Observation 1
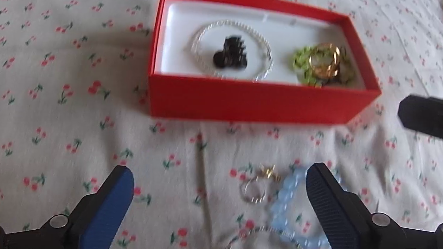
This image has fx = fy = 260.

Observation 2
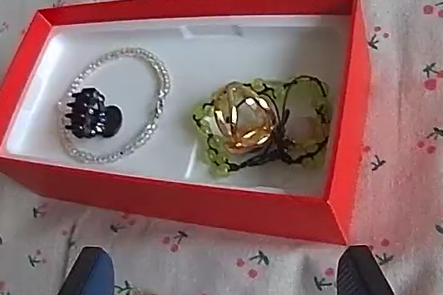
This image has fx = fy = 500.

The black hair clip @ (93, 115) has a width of 2.8 cm.
